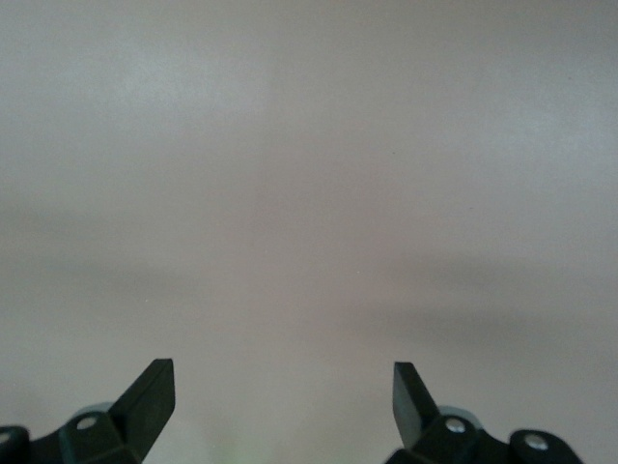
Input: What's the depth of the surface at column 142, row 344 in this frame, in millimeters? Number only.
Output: 569
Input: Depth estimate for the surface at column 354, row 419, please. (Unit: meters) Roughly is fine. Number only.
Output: 0.57
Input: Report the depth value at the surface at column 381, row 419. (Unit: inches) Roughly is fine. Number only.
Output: 22
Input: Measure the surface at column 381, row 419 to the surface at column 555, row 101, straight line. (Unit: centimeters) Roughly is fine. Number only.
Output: 50
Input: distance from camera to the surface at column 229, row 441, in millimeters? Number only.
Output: 594
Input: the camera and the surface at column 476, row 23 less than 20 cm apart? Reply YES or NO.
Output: NO
